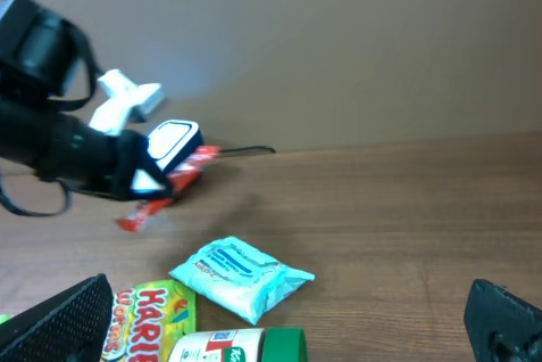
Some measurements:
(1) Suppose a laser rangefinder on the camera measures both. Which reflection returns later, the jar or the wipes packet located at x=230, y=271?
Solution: The wipes packet
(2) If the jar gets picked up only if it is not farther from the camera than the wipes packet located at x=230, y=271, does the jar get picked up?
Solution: Yes
